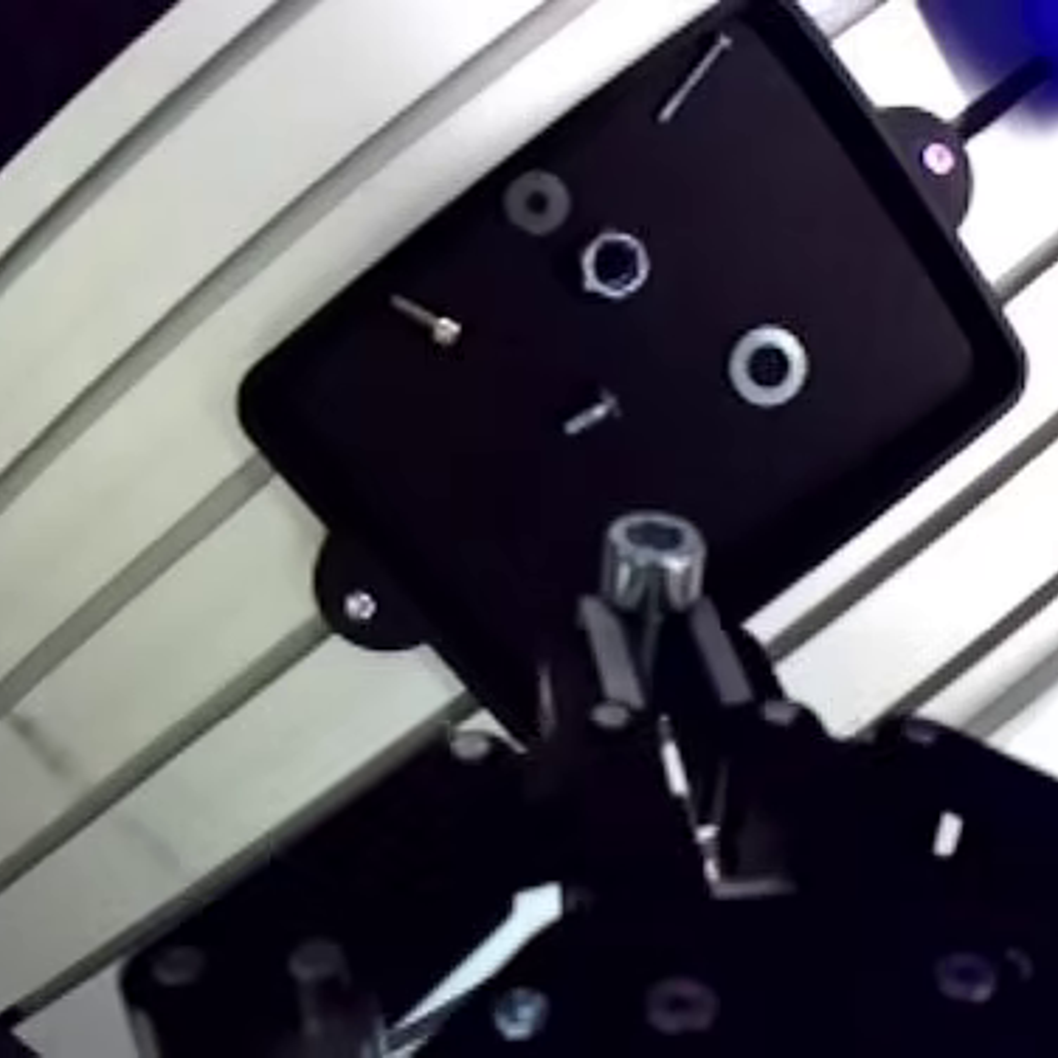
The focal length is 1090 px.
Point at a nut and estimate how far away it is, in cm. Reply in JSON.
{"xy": [612, 265], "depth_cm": 29.9}
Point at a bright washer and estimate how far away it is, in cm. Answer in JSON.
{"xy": [772, 361], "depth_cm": 30.9}
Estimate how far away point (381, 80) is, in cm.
28.9
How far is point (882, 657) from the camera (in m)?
0.344
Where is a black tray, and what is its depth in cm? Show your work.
Pixel: (479, 465)
Edges: (488, 174), (801, 576)
Size in pixels = √((801 - 488)² + (576 - 174)²) = 509 px
Actual size ≈ 15.1 cm
Distance = focal length × actual size / size in pixels = 1090 × 15.1 / 509 = 32.3 cm
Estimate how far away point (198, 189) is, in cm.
29.8
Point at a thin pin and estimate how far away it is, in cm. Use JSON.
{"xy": [693, 77], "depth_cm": 28.2}
